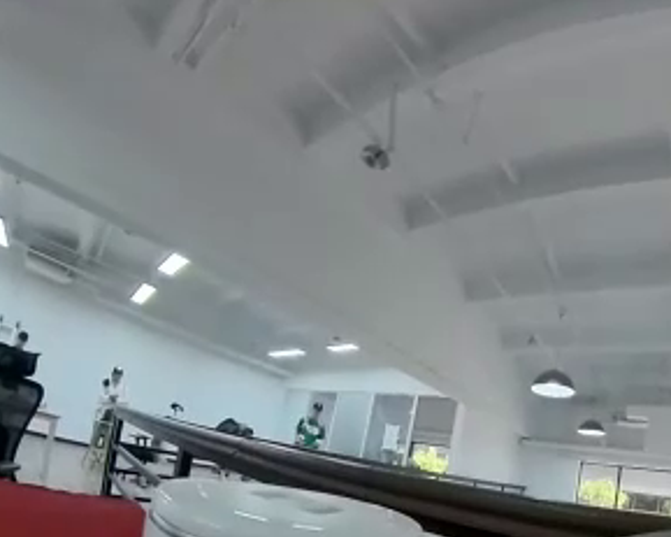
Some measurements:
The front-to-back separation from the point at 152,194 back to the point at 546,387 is 51cm.
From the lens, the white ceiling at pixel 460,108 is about 261cm away.
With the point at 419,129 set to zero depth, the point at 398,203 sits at 83cm.
